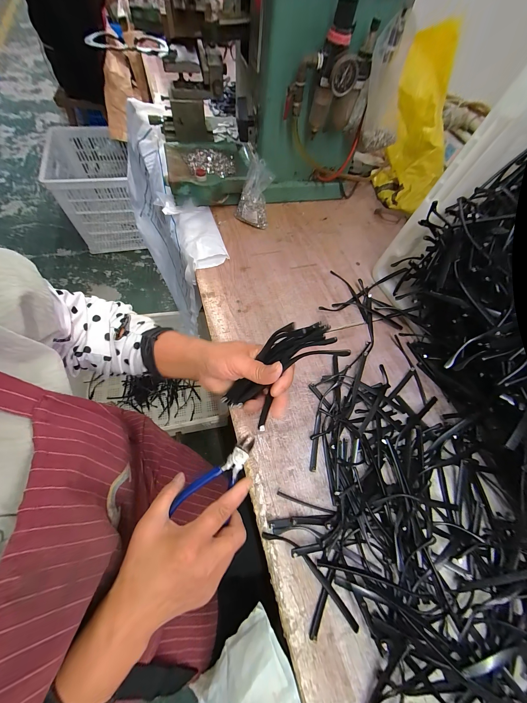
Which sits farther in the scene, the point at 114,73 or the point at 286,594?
the point at 114,73

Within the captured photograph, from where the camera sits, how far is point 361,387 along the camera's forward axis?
1.265 feet

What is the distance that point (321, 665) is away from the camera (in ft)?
0.84

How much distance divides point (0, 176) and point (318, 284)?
242.8cm

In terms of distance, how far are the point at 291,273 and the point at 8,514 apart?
1.605ft

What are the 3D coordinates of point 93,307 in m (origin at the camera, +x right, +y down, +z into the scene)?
(-0.215, -0.056, 0.299)

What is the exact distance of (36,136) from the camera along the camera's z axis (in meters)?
1.78

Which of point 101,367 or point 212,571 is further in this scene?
point 101,367

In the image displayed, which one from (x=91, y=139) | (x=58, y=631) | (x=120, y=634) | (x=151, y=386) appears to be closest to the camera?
(x=58, y=631)

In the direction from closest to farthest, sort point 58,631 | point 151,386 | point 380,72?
point 58,631 < point 380,72 < point 151,386

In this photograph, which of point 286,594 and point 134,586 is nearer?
point 134,586

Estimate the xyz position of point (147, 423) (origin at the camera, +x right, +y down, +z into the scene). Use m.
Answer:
(-0.209, 0.129, 0.425)

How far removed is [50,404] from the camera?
0.20m

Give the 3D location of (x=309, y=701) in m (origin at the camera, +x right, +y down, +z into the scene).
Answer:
(0.047, 0.360, 0.243)

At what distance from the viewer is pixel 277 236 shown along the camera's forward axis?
1.767 feet

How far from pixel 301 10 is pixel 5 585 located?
2.284 ft

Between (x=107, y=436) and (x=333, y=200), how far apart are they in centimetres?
70.2

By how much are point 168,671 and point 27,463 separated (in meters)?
0.38

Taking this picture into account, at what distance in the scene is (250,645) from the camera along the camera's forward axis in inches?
11.67

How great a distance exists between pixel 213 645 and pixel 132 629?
27.4 centimetres

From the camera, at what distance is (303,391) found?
0.38 meters

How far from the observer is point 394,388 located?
399 mm

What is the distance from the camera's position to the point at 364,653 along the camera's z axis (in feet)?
0.86
